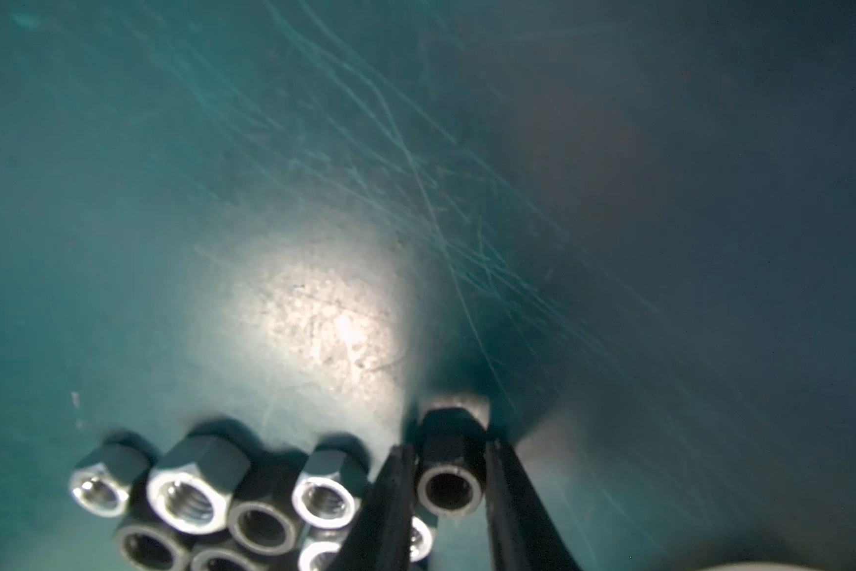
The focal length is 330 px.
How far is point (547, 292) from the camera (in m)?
0.079
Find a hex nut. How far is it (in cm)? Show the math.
Location: (194, 479)
Endpoints: (154, 466), (232, 496)
Size in pixels = sqrt((232 - 154)^2 + (496 - 466)^2) = 84 px
Actual size ≈ 2.4 cm
Depth = focal length * actual size / size in pixels = 330 * 2.4 / 84 = 9.4 cm
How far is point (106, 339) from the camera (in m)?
0.096
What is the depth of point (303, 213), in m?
0.079
